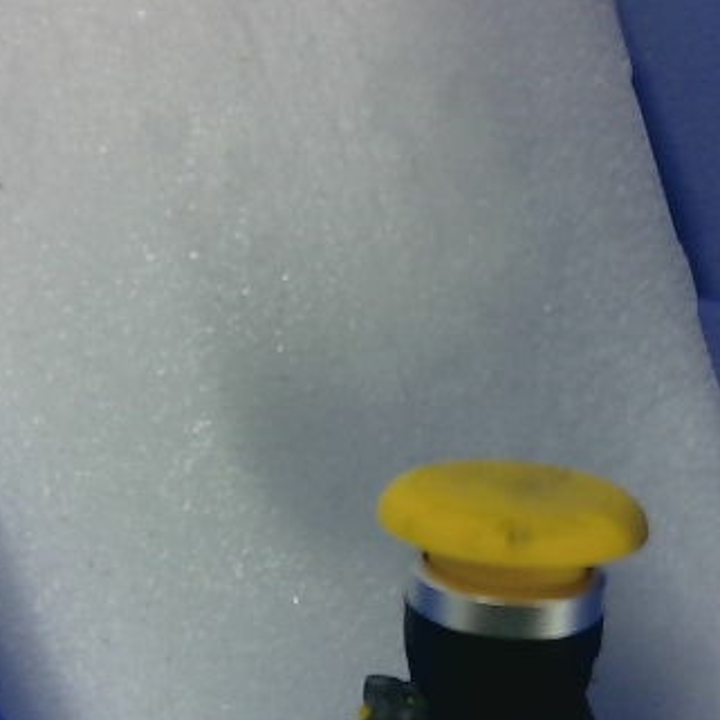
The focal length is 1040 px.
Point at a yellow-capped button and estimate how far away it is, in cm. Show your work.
Pixel: (523, 530)
Opposite edges: (386, 528), (647, 528)
Size in the image = 647 - 386 = 261 px
True size: about 4.0 cm
Distance from the camera = focal length * true size / size in the image = 1040 * 4.0 / 261 = 15.9 cm
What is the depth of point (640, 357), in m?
0.209
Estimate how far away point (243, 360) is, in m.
0.209
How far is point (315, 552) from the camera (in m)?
0.216
